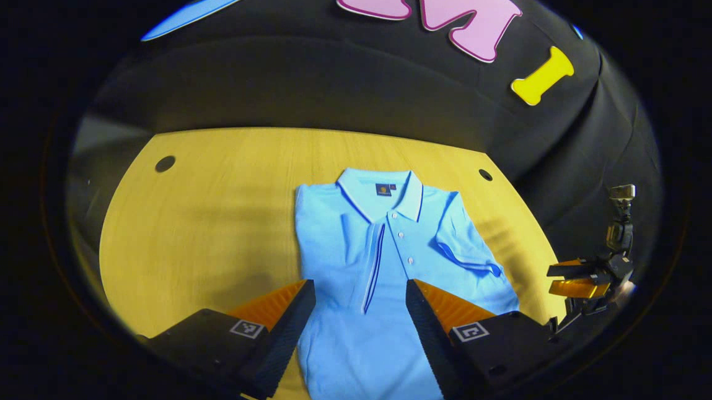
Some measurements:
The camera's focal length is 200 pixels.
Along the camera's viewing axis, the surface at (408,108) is 0.396 metres out.
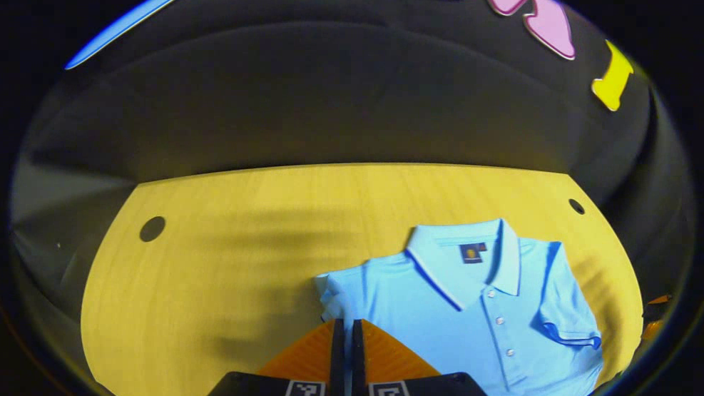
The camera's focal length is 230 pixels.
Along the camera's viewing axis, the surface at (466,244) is 0.250 metres out.
